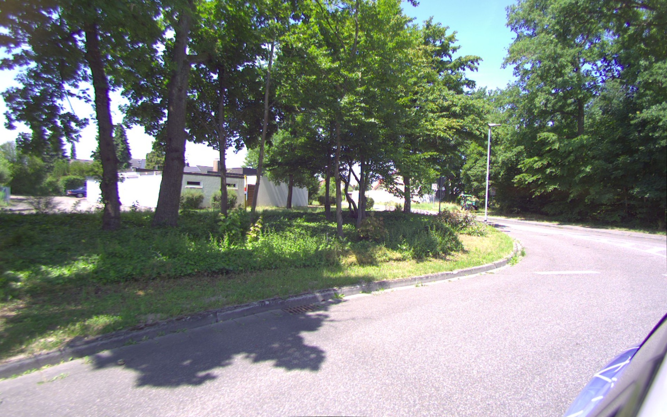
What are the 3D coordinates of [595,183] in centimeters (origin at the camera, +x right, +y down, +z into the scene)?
(1742, -132, 2251)

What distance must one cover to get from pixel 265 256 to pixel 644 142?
2210cm

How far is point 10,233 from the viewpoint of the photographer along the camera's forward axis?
6984mm

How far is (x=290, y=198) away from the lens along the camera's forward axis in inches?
1201

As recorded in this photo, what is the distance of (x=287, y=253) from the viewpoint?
7.14 meters

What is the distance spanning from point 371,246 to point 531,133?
24365mm

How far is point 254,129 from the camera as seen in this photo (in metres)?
16.2

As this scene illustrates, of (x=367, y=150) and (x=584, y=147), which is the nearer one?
(x=367, y=150)

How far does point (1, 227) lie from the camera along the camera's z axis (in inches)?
338

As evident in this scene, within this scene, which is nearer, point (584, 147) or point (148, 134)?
point (148, 134)

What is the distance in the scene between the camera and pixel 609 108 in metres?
21.2

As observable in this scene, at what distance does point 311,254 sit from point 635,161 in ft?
71.1

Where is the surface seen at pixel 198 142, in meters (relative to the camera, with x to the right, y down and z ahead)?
(-6.09, -2.80, 16.12)

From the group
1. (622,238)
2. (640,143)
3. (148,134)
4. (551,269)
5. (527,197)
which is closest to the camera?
(551,269)

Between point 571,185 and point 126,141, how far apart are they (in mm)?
62536

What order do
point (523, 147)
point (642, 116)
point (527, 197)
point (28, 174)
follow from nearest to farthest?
1. point (642, 116)
2. point (523, 147)
3. point (527, 197)
4. point (28, 174)

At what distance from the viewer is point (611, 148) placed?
20303mm

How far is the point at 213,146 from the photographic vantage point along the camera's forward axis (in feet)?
51.1

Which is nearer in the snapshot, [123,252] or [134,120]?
[123,252]

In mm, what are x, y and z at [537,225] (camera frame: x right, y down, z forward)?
(13519, 1295, 22408)

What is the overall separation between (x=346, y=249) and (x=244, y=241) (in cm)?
277

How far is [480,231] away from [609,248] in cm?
409

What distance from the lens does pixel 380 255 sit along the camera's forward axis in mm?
7462
